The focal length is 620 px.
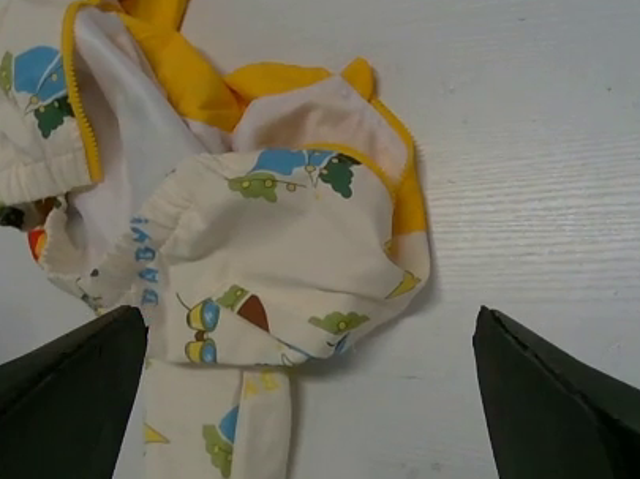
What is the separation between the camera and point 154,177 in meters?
0.405

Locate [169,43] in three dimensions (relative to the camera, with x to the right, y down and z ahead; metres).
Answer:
(-0.106, -0.139, 0.442)

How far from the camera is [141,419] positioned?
458 millimetres

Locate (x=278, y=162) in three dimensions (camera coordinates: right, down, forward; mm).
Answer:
(-23, -44, 354)

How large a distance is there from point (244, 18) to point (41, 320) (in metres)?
0.299

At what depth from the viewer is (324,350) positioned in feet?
1.160

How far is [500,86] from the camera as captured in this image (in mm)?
370

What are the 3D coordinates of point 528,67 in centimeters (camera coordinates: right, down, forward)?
(12.4, -10.2, 36.4)

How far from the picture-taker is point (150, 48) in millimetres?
437

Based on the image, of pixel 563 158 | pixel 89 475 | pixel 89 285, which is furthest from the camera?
pixel 89 285

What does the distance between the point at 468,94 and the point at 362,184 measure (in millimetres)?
95

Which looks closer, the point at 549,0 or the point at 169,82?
the point at 549,0

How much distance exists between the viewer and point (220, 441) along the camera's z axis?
1.266 feet

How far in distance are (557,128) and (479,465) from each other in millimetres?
195

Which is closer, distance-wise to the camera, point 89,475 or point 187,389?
point 89,475

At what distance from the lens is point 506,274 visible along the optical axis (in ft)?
1.151

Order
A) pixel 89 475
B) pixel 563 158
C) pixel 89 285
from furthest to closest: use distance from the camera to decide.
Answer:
pixel 89 285
pixel 563 158
pixel 89 475

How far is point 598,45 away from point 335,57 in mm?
168

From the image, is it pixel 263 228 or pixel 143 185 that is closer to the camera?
pixel 263 228

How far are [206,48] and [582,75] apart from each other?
0.914 feet

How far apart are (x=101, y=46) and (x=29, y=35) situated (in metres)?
0.062

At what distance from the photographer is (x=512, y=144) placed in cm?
36.1

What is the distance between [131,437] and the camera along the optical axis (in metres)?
0.460
